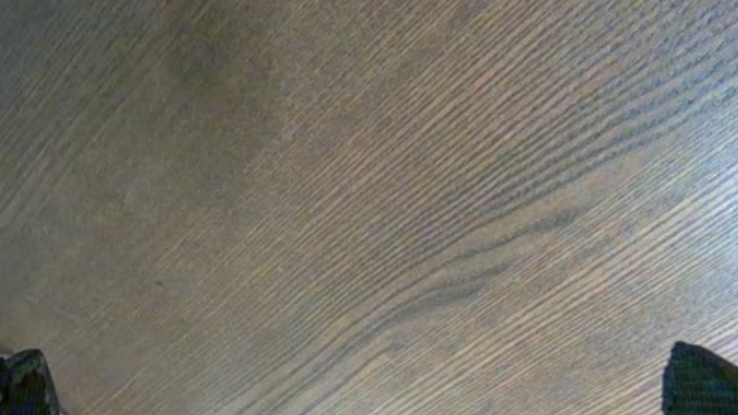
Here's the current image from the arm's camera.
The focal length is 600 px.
Query: Range to the surface at (x=36, y=260)?
Result: approximately 31.6cm
Query: Range to the surface at (x=280, y=12)?
Result: approximately 25.1cm
Query: Range to the surface at (x=86, y=15)?
Result: approximately 27.3cm
Query: Range to the surface at (x=62, y=95)?
Result: approximately 28.7cm
Query: Range to the surface at (x=692, y=163)?
Result: approximately 23.0cm
Query: Range to the surface at (x=258, y=380)?
Result: approximately 30.1cm
